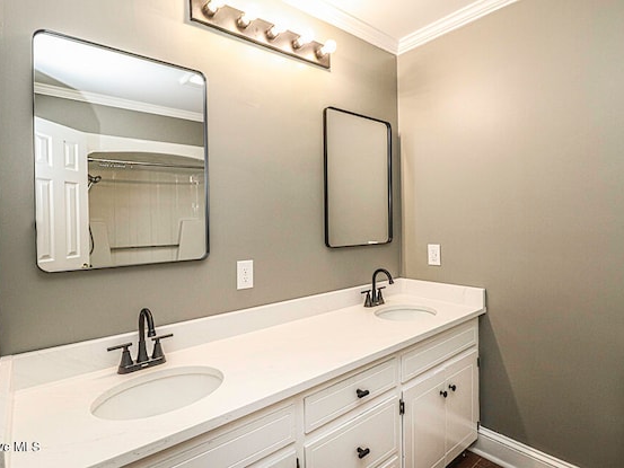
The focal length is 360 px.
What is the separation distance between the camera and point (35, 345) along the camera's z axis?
1.13 metres

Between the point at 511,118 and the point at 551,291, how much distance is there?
2.93 feet

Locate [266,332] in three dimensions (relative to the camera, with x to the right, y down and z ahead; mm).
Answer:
(-206, 446, 1626)

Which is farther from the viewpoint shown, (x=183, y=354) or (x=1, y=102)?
(x=183, y=354)

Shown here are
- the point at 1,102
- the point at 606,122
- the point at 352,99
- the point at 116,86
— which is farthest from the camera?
the point at 352,99

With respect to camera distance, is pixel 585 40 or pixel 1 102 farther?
pixel 585 40

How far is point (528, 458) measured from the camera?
187 cm

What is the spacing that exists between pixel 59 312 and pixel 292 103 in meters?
1.36

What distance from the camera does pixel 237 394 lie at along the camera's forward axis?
1035 mm

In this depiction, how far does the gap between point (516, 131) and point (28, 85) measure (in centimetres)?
210

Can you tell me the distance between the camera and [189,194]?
57.1 inches

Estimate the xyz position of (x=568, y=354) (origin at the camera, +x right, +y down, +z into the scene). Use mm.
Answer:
(1216, 574, 1747)

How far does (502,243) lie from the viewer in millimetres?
1948

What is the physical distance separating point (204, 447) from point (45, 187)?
95 centimetres

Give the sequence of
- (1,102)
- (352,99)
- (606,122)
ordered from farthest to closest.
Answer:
1. (352,99)
2. (606,122)
3. (1,102)

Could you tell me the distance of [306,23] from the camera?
188 centimetres

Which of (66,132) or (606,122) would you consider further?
(606,122)

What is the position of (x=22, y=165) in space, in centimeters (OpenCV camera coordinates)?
(-92, -22, 111)

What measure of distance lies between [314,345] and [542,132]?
4.94 ft

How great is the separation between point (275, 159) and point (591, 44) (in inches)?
59.4

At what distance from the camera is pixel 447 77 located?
84.4 inches

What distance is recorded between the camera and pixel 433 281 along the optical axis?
7.37 feet

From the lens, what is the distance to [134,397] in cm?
116
